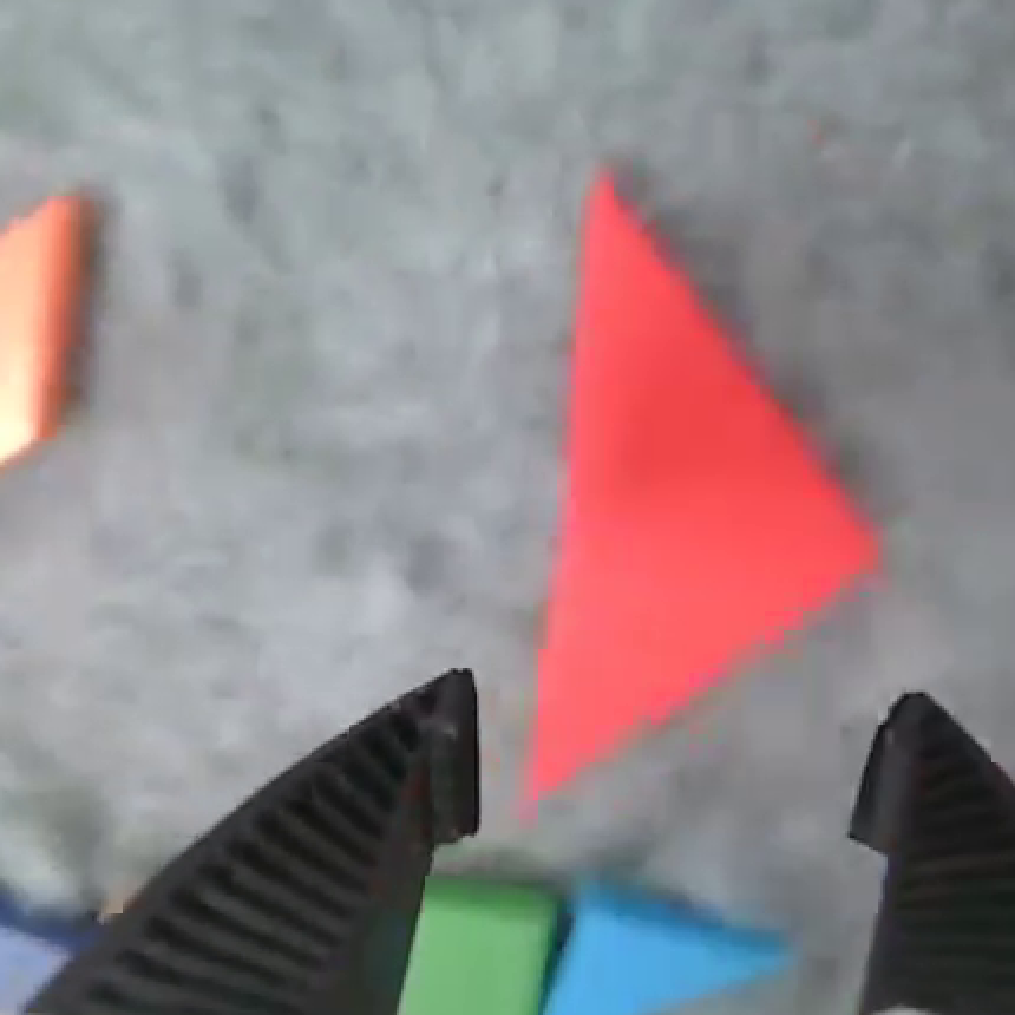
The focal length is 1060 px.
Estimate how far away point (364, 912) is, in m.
0.092
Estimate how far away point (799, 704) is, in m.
0.174
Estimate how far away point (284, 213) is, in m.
0.151
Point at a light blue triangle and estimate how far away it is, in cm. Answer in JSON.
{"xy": [645, 957], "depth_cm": 17.8}
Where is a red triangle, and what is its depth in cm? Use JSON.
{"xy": [695, 511], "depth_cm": 16.0}
